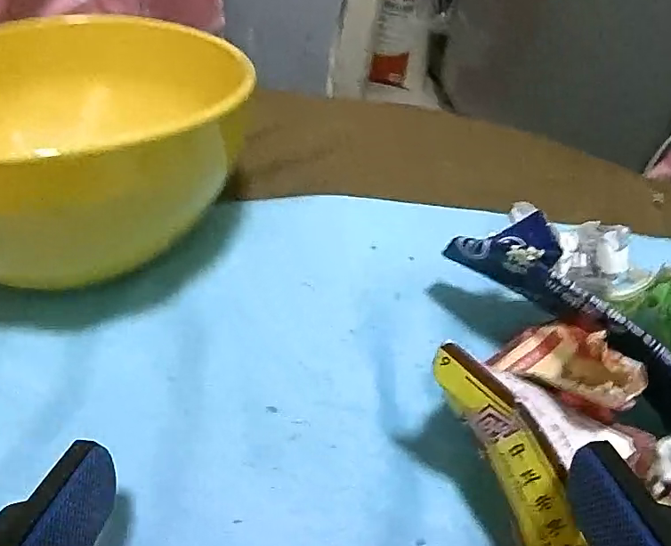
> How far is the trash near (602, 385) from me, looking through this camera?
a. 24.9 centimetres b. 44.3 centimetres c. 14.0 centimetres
c
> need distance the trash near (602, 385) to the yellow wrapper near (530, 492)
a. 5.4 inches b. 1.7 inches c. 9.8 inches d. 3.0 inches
b
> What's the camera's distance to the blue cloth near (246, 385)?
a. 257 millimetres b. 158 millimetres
b
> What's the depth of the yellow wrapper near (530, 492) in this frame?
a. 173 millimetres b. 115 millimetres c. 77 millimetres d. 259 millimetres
b
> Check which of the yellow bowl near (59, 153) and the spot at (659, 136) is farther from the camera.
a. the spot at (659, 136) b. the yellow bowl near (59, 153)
a
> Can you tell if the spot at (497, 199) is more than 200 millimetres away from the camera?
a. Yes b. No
a
